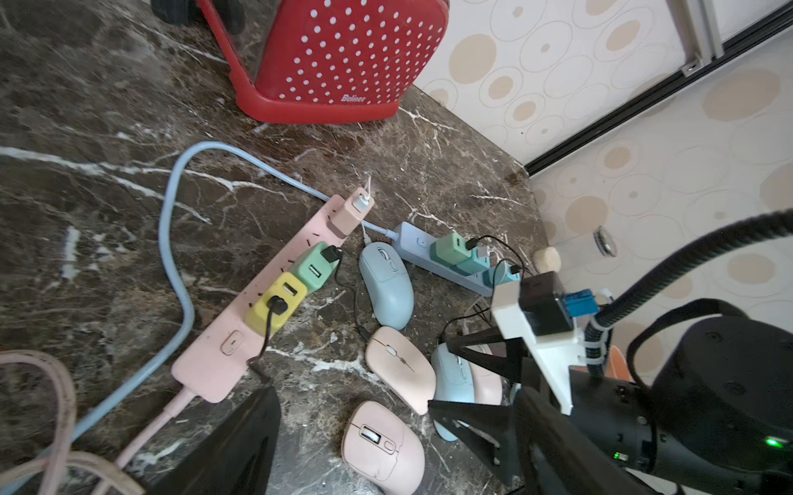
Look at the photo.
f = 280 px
### Please find the distance between the pink power strip at (210, 366) and the gripper's fingertips.
Around 18.6 cm.

### Would the gripper have to move left or right to meet the yellow charger at (287, 287)?
Left.

### How much more must the gripper move forward for its fingers to be level with the yellow charger at (287, 287)?
Around 12.6 cm.

